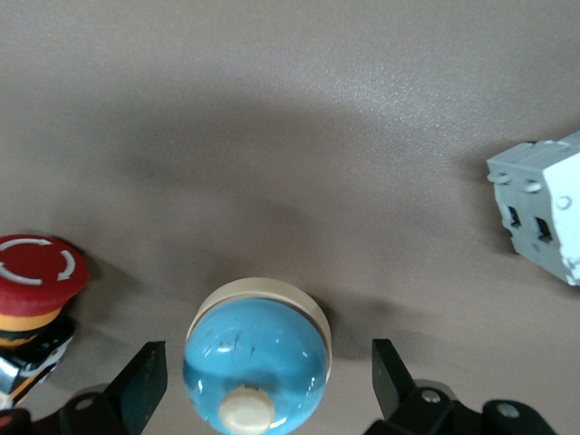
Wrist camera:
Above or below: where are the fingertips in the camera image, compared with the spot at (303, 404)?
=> Above
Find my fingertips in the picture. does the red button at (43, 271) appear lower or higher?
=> Higher
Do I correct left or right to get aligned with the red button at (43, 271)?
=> Left
